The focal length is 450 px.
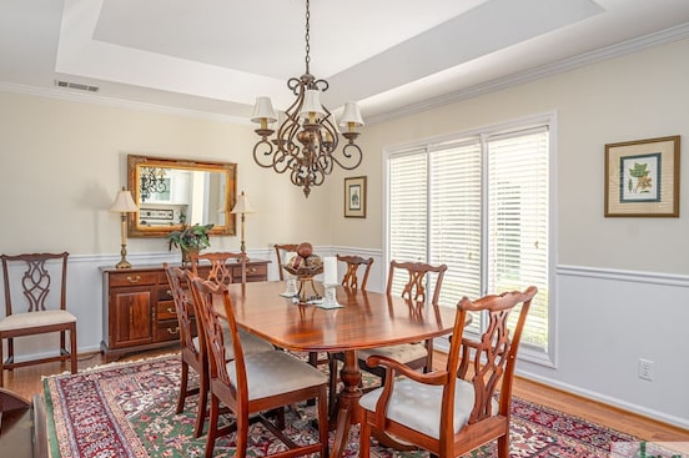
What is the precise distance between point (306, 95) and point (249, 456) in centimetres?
205

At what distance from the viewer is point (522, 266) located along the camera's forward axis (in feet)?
12.4

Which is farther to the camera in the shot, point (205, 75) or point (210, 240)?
point (210, 240)

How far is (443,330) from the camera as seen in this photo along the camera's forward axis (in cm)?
217

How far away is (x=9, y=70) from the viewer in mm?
3547

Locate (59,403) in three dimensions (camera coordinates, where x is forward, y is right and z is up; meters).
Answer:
(3.02, -1.91, -1.17)

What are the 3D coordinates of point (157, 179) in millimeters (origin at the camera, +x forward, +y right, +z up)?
(4609, -1903, 508)

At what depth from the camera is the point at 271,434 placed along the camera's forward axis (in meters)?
2.64

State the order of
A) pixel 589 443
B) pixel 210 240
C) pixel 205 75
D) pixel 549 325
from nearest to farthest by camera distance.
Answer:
pixel 589 443, pixel 549 325, pixel 205 75, pixel 210 240

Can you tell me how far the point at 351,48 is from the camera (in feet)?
12.3

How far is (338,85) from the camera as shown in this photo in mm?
4412

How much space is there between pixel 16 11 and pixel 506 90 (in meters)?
3.46

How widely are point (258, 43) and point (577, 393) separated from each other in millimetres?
3608

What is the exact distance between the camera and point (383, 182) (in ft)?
16.9

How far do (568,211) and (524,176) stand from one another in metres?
0.49

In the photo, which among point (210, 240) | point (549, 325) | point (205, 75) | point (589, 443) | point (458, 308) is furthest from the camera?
point (210, 240)

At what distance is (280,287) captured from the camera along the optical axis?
3393mm

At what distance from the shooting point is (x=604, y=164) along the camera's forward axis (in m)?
3.20

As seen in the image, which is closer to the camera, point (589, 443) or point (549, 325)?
point (589, 443)

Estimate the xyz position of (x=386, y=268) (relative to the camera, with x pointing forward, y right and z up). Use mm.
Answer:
(5118, 470, -451)

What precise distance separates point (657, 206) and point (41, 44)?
4201 millimetres

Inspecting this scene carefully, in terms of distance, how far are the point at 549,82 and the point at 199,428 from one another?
11.3 ft

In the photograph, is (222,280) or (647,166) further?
(222,280)
